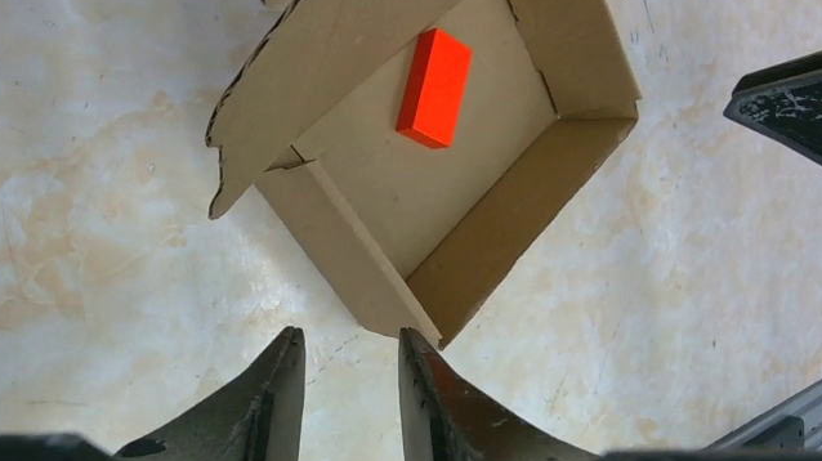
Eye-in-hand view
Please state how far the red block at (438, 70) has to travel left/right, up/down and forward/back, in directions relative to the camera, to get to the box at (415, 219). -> left: 0.009 metres, down: 0.068 metres, forward: 0.016 metres
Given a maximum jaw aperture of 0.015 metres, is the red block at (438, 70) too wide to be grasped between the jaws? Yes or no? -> yes
